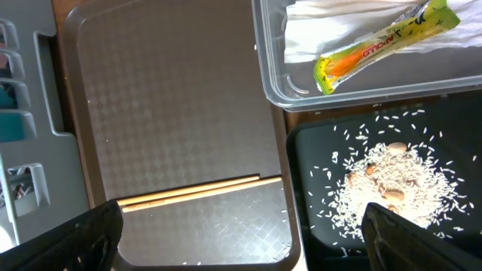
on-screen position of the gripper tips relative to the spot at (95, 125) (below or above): below
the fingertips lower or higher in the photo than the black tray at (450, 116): lower
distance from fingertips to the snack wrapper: 265 mm
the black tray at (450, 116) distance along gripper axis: 170 mm
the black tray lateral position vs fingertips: right 222 mm
